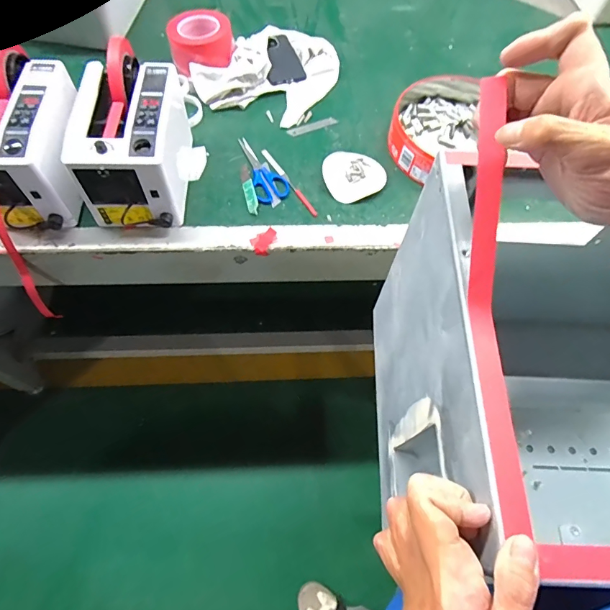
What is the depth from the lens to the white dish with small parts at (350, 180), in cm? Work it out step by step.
Edge pixels: (322, 177), (387, 177)
Actual span across the view ~ 11.7 cm
Span in the image = 387 - 322 = 65 px
Focal length ~ 410 px
Distance = focal length * actual span / span in the image = 410 * 11.7 / 65 = 73.8 cm
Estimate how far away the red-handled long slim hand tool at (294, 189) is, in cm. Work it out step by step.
Edge pixels: (262, 150), (317, 216)
Actual span across the view ~ 15.3 cm
Span in the image = sqrt((317 - 262)**2 + (216 - 150)**2) = 86 px
Distance = focal length * actual span / span in the image = 410 * 15.3 / 86 = 72.9 cm
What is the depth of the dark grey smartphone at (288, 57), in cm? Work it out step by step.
Edge pixels: (282, 34), (282, 84)
Actual span across the view ~ 10.6 cm
Span in the image = 84 - 34 = 50 px
Distance = focal length * actual span / span in the image = 410 * 10.6 / 50 = 86.9 cm
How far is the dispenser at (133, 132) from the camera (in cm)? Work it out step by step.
Edge pixels: (123, 37), (123, 226)
Actual span across the view ~ 29.9 cm
Span in the image = 226 - 37 = 189 px
Distance = focal length * actual span / span in the image = 410 * 29.9 / 189 = 64.9 cm
